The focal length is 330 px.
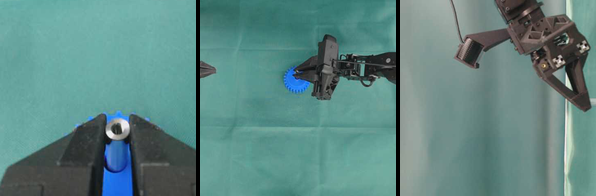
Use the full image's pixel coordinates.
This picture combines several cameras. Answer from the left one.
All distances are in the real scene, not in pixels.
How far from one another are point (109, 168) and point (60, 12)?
177 mm

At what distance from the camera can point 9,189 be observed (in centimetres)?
8.2

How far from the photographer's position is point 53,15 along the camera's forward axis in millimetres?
305

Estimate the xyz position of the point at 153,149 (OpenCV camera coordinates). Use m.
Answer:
(0.018, 0.017, 0.107)

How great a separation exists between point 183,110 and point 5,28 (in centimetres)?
17.0

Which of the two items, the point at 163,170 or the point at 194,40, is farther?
the point at 194,40

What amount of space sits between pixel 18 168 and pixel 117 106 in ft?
0.546

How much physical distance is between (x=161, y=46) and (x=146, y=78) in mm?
34

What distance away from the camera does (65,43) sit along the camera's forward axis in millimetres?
288

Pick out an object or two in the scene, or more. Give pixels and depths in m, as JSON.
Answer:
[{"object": "shaft", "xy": [118, 129], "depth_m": 0.146}, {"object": "gear", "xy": [117, 190], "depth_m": 0.177}]

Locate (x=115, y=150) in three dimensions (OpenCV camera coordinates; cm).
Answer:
(0.8, 2.4, 14.8)

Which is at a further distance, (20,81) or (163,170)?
(20,81)

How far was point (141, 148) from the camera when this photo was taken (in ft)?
0.364

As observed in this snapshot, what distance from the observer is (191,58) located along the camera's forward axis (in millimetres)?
269

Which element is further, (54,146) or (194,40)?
(194,40)

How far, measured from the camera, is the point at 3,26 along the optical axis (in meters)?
0.303

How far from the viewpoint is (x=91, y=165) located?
9.8 cm

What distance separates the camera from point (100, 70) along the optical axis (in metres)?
0.271
